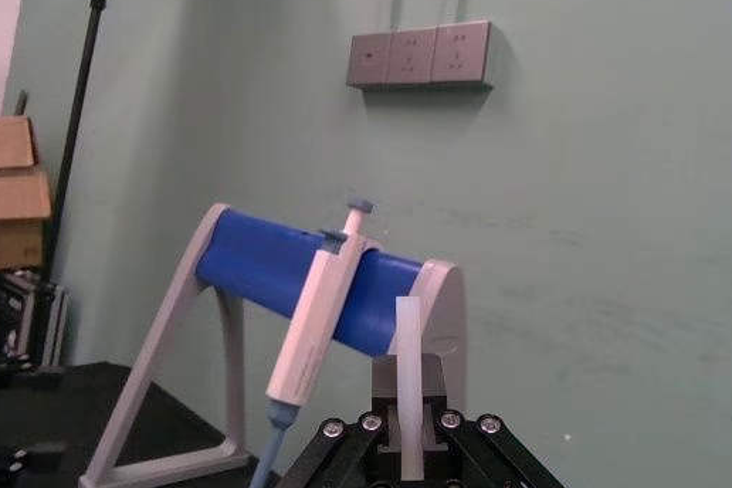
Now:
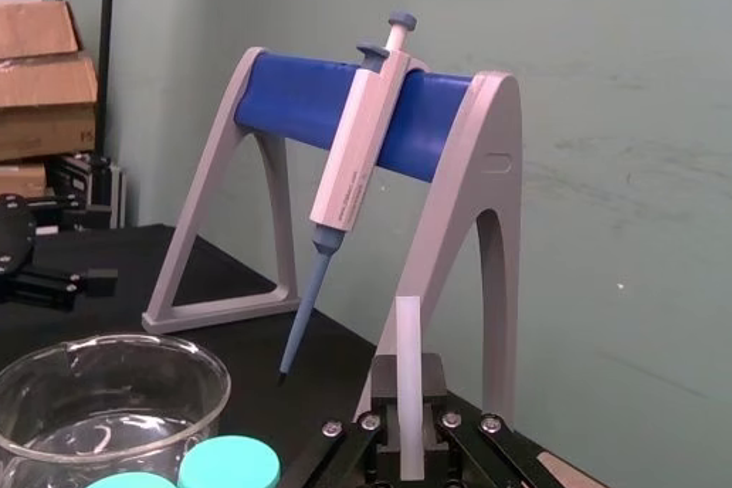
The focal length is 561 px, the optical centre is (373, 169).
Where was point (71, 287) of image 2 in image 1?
[15, 466]
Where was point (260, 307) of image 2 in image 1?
[206, 464]
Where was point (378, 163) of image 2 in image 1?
[333, 337]
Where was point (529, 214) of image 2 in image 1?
[478, 360]
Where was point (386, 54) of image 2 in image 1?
[345, 238]
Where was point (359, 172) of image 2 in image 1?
[316, 348]
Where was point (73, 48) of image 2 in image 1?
[28, 163]
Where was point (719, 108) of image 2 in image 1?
[647, 267]
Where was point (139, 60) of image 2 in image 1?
[96, 178]
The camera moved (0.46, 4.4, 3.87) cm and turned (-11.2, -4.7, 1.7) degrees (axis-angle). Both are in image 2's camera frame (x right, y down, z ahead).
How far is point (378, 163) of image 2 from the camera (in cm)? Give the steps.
In image 1: (333, 337)
Lens distortion: small
Without the rotation = (333, 337) rotated by (11.2, 4.7, -1.7) degrees = (383, 223)
Disparity in y = 223 - 163 = 60 px
Pixels from centre = 223 - 169 = 54 px
Depth = (focal length * move down - pixels from centre * move ahead) / disparity = (561 * 4.4 - 54 * 3.87) / 60 = (2468.4 - 208.98) / 60 = 2259.42 / 60 = 37.7 cm
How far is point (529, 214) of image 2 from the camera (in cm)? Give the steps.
In image 1: (478, 360)
Lens distortion: small
Without the rotation = (478, 360) rotated by (11.2, 4.7, -1.7) degrees = (525, 243)
Disparity in y = 243 - 214 = 29 px
Pixels from centre = 243 - 169 = 74 px
Depth = (focal length * move down - pixels from centre * move ahead) / disparity = (561 * 4.4 - 74 * 3.87) / 29 = (2468.4 - 286.38) / 29 = 2182.02 / 29 = 75.2 cm
